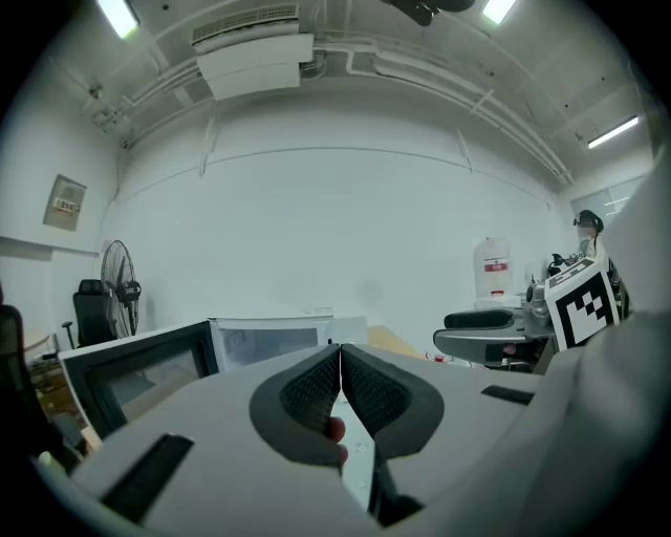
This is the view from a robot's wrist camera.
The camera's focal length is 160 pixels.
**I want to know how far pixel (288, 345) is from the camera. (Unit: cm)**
62.4

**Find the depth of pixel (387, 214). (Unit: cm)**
110.4

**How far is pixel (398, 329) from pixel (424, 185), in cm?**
119.3

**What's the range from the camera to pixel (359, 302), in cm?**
103.6

